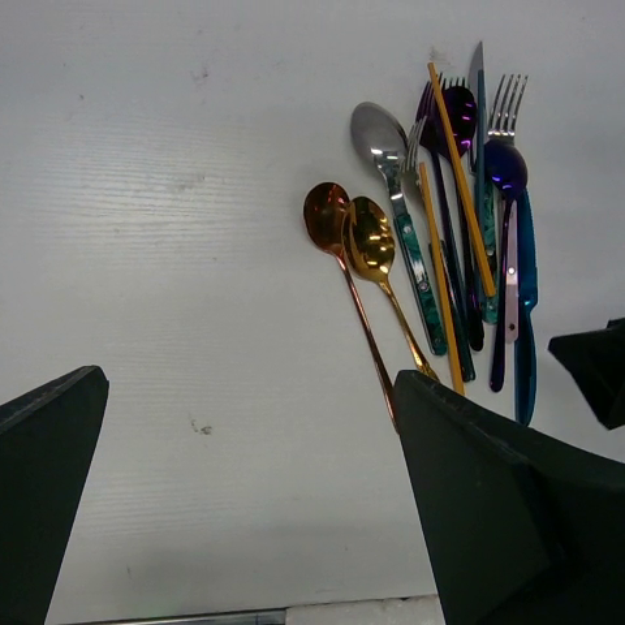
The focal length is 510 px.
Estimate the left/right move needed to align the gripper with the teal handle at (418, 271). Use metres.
Best guess: 0.122 m to the right.

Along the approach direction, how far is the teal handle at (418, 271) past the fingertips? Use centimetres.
20.2 cm more.

